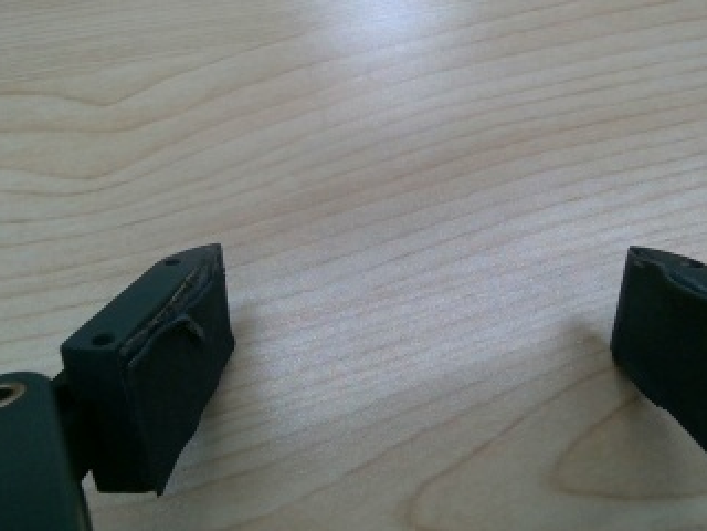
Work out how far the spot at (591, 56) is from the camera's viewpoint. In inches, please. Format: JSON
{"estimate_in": 5.4}
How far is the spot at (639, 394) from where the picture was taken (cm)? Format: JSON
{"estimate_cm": 9.4}
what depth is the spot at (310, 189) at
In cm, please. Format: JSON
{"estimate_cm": 12.0}
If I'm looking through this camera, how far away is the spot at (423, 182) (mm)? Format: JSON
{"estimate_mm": 119}
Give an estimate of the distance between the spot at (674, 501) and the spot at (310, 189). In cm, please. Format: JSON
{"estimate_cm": 10.0}
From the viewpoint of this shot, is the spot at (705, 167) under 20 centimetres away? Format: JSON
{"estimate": true}
